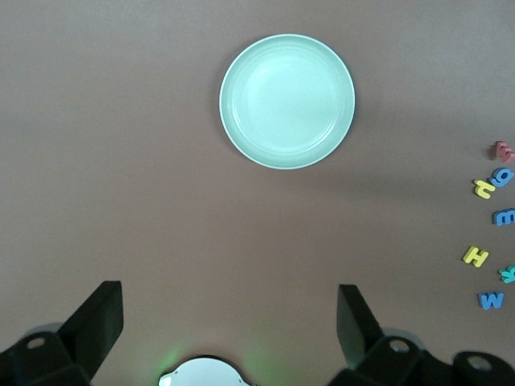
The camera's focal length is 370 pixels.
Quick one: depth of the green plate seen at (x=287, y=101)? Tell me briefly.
The estimated depth of the green plate seen at (x=287, y=101) from the camera is 0.557 metres.
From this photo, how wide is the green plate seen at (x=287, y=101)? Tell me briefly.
The true width of the green plate seen at (x=287, y=101) is 0.198 metres.
